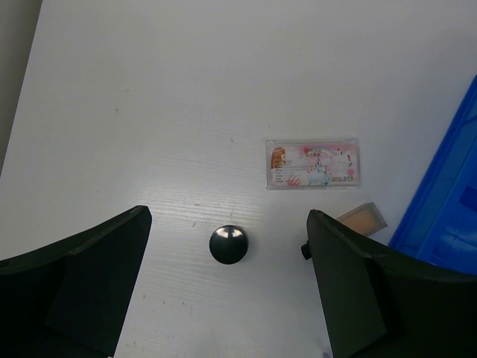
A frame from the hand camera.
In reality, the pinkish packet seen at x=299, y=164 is 2.3 inches wide.
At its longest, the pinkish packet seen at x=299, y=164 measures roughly 4.5 inches.
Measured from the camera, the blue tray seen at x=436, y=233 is 10.8 inches away.
